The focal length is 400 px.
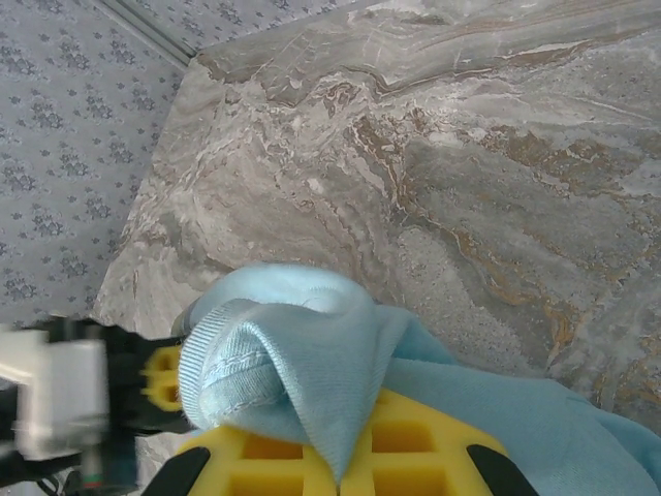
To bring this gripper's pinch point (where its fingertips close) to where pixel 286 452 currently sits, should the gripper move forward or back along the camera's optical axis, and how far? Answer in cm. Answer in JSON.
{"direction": "back", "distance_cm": 2.3}

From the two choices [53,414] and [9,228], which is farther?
[9,228]

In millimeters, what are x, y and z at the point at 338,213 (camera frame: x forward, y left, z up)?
(439, -7, 38)

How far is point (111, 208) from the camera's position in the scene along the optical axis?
77.3cm

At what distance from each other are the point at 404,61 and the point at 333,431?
0.460m

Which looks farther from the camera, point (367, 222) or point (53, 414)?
point (367, 222)

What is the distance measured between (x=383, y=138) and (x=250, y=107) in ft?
0.868

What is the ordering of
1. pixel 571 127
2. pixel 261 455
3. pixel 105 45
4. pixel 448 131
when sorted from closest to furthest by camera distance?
pixel 261 455
pixel 571 127
pixel 448 131
pixel 105 45

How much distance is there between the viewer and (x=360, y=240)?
410mm

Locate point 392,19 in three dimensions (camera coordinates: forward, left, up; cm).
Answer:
(48.2, -7.4, 27.6)

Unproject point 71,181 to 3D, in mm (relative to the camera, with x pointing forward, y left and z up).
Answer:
(715, 466, 120)

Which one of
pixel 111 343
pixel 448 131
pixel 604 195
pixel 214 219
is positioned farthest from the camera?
pixel 214 219

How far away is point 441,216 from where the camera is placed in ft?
1.201

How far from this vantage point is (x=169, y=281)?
59.0 cm

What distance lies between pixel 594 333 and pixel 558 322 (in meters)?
0.023

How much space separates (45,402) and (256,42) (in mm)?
627

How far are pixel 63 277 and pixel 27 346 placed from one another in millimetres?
649

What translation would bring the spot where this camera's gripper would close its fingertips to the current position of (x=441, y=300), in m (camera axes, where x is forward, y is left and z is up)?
(0.249, -0.092, -0.008)

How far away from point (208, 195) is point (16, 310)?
0.406 metres

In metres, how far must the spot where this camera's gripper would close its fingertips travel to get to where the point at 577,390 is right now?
0.246

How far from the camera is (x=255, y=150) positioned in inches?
22.20

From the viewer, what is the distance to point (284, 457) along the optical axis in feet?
0.229

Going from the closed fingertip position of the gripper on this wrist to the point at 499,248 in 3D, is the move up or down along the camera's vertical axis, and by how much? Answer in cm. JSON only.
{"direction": "up", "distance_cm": 3.5}

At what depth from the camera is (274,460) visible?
6.1cm

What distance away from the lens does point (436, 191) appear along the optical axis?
377 millimetres

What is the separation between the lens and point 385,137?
1.418ft

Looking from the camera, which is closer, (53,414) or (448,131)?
(53,414)
